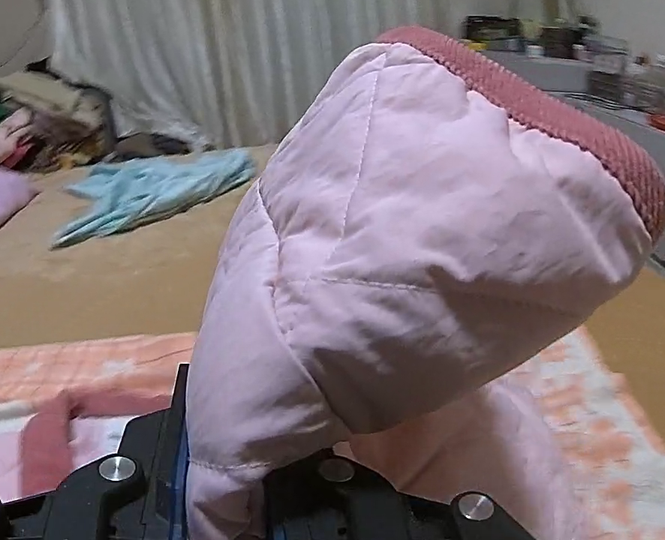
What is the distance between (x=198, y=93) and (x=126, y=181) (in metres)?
1.497

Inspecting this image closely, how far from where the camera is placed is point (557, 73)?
168.9cm

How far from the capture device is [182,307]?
2.066ft

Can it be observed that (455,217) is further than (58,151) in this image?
No

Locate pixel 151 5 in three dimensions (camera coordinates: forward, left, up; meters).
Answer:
(2.033, 0.890, 1.433)

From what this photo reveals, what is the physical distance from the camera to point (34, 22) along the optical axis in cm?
197.1

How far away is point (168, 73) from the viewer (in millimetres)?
2232

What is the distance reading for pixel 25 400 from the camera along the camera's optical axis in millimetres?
442

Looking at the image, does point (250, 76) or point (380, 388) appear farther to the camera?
point (250, 76)

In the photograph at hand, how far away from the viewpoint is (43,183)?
1.351 m

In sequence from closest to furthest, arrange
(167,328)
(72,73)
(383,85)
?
(383,85)
(167,328)
(72,73)

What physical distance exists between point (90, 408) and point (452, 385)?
0.452 meters

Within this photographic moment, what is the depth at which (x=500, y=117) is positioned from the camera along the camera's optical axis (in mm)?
81

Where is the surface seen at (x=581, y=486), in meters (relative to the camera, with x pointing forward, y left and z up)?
(0.333, -0.232, -0.185)

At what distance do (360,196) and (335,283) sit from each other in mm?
17

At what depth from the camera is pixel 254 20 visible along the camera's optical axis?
2.206m

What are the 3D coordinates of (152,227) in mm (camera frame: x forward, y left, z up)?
(917, 377, 91)

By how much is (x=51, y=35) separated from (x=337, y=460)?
2.727 meters

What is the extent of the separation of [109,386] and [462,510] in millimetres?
490

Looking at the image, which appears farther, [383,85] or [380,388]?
[383,85]

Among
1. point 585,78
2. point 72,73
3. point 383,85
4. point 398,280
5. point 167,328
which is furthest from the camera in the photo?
point 72,73

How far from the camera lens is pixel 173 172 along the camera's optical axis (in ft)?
3.616

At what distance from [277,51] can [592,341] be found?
7.474 ft
